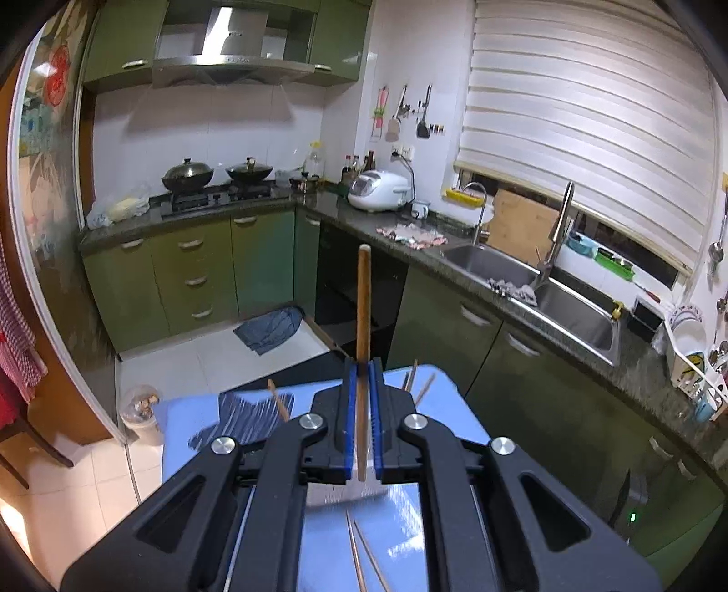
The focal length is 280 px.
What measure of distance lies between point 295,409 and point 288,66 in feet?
5.379

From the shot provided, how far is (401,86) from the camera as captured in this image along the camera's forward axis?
1.367m

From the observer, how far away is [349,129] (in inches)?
67.03

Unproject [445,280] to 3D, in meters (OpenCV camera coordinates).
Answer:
(0.276, -0.061, 0.889)

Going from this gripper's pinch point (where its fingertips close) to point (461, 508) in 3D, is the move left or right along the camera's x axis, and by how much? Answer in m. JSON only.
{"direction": "right", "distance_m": 0.020}

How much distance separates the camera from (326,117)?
1846 millimetres

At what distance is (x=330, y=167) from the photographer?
1958mm

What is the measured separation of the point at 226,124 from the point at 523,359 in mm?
2079

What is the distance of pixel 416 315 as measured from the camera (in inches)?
41.42

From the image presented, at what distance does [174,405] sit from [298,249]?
1.341 meters

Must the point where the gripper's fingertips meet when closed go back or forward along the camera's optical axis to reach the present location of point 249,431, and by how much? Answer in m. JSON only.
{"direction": "forward", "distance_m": 0.292}

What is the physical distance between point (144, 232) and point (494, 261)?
1624mm

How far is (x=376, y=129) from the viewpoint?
5.334ft

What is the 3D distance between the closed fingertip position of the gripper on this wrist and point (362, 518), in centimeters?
34.5

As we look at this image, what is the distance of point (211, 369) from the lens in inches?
54.87

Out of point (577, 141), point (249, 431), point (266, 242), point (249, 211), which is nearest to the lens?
point (249, 431)

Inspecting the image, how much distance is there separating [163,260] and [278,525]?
1.544 metres

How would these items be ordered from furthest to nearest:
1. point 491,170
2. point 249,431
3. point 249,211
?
point 249,211
point 491,170
point 249,431

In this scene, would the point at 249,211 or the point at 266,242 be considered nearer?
the point at 249,211

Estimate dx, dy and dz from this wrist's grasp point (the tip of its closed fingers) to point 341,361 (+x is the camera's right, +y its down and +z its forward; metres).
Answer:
(-0.115, 0.326, 1.462)

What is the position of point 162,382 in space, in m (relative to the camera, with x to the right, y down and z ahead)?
(-1.098, 0.461, 1.216)

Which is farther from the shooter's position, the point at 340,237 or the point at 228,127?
the point at 228,127

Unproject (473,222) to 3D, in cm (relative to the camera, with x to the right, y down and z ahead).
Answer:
(58.0, -39.3, 132.1)

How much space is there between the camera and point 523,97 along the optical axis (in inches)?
36.83

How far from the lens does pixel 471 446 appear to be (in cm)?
6.4

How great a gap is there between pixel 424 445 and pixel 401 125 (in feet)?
5.934

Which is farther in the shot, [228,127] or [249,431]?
[228,127]
